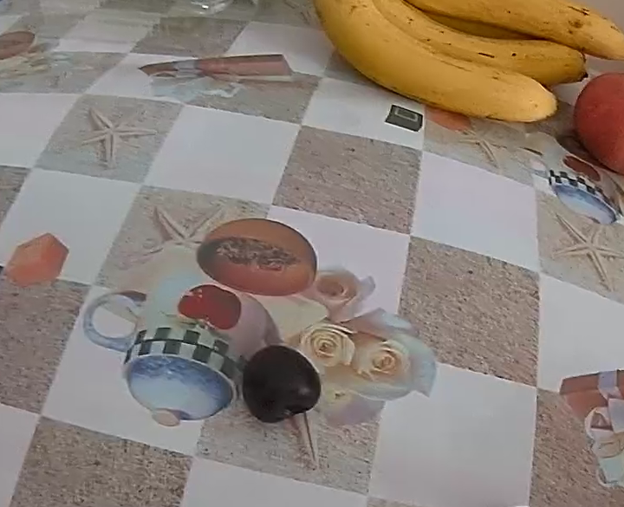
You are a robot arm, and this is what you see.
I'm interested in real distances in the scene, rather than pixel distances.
### What's the length of the vector from pixel (34, 431) to pixel (531, 400)?
About 0.204 metres.

### What's the length of the vector from pixel (472, 253) to pixel (367, 222)?
About 0.052 metres.

### What's the length of the vector from pixel (17, 242) to pixel (619, 254)?
About 0.311 metres.

### What's the distance from my viewpoint to pixel (34, 431)?
About 0.179 metres.

